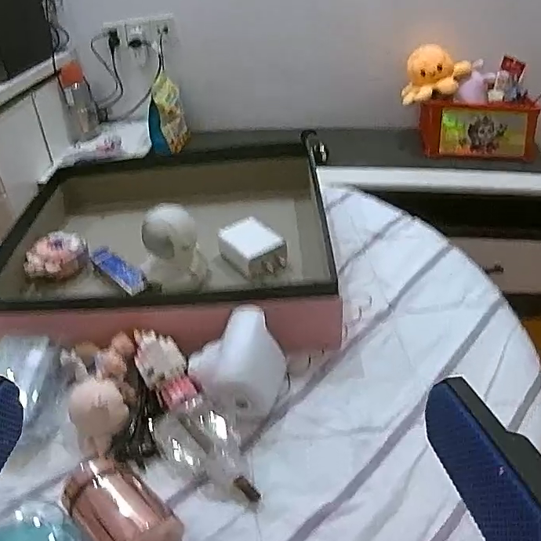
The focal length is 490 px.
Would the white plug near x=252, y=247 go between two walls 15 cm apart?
Yes

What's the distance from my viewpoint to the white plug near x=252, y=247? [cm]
39.6 cm

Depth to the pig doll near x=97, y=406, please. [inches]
10.7 in

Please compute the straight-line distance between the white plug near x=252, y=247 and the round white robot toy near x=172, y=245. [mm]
71 mm

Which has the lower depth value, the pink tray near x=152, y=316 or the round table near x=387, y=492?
The round table

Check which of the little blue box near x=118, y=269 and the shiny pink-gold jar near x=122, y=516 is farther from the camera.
The little blue box

